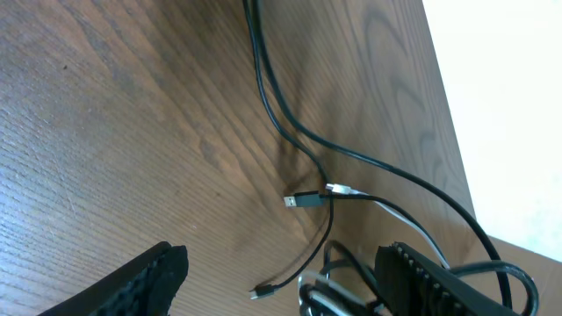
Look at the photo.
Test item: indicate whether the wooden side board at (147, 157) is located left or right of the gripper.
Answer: left
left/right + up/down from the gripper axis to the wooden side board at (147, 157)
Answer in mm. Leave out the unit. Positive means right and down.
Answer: (-104, 24)
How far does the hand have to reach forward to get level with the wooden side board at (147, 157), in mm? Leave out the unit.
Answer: 126
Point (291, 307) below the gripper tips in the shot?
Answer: yes
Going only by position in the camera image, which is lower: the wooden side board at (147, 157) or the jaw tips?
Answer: the jaw tips
